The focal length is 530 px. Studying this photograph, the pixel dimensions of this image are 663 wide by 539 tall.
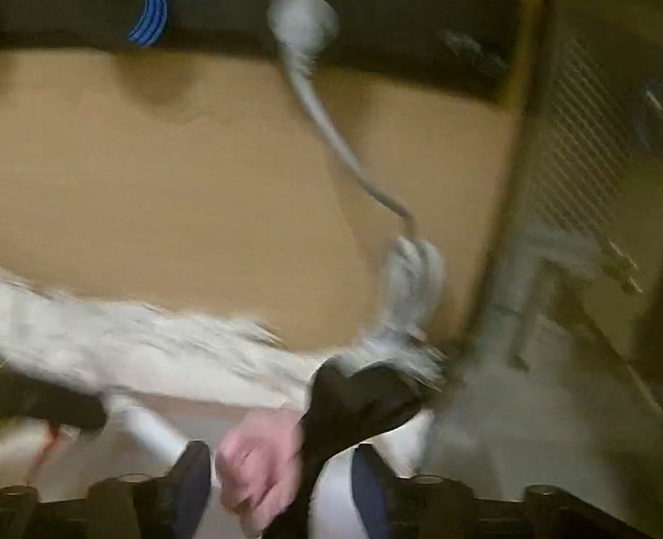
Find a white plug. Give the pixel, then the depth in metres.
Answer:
[303, 16], 0.267 metres

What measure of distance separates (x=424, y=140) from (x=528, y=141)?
0.090 m

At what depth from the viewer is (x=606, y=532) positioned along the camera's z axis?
0.238 ft

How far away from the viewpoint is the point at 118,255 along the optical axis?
38.7 centimetres

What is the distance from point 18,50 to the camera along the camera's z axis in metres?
0.315

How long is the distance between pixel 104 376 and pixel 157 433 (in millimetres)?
65

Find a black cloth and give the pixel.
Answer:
[344, 410]

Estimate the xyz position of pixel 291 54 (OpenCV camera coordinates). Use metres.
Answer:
(-0.019, -0.116, 0.270)

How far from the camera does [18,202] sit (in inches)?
14.32

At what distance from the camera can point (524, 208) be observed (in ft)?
0.969

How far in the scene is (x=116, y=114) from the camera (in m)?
0.345

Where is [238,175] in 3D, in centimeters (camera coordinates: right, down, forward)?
(-6.5, -6.8, 36.8)

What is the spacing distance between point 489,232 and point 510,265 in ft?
0.252

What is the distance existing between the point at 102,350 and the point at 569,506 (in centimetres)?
37.0

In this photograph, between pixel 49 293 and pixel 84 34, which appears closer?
pixel 84 34

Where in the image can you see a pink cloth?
[254, 464]

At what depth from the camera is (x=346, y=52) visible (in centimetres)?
32.6

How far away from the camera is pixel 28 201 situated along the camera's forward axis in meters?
0.364

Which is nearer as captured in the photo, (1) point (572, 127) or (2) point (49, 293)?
(1) point (572, 127)
